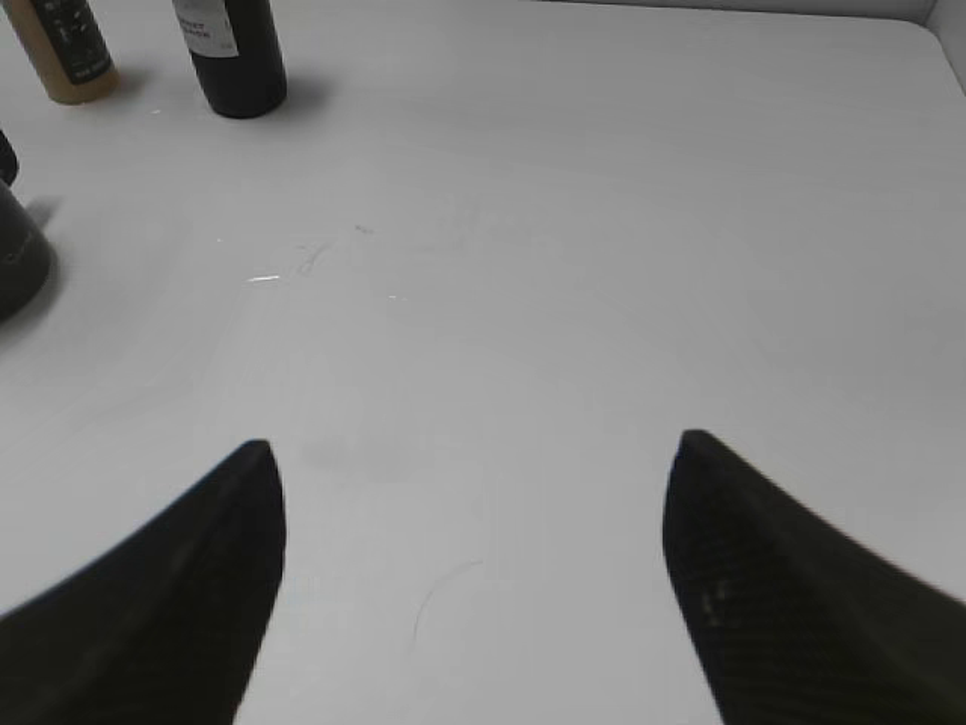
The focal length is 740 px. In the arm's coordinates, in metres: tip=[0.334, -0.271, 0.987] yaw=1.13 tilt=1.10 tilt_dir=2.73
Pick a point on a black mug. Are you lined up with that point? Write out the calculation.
Black mug: pixel (24, 252)
Going straight down, the gripper lands: below the picture
Error right in the picture ≈ -0.254 m
Error up in the picture ≈ 0.239 m
Picture right, in the arm's axes = (cos(yaw), sin(yaw)) = (cos(1.13), sin(1.13)) = (0.427, 0.904)
Picture up, in the arm's axes = (-sin(yaw), cos(yaw)) = (-0.904, 0.427)
Move = error right × picture right + error up × picture up = -0.254 × (0.427, 0.904) + 0.239 × (-0.904, 0.427) = (-0.325, -0.128) m
Goal = tip + move = (0.334, -0.271) + (-0.325, -0.128) = (0.009, -0.399) m
Length of the move = √((-0.325)² + (-0.128)²) = 0.349 m
Lined up (within 0.02 m)? 0.349 ≥ 0.02, so no
